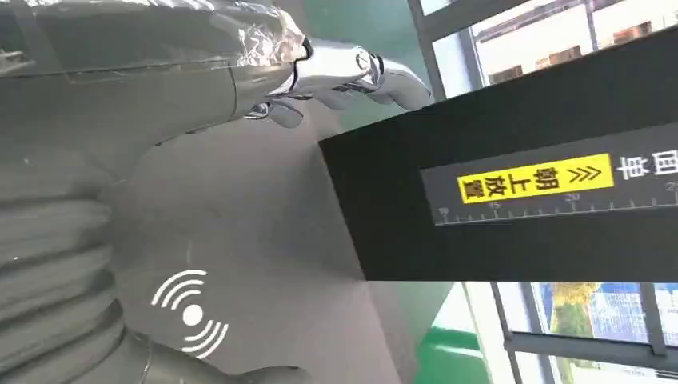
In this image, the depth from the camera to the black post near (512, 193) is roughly 0.257 meters.
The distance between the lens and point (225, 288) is 0.242 meters.
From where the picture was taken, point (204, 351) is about 0.223 meters away.
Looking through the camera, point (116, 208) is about 0.196 meters away.
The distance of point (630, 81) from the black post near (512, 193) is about 0.097 meters.
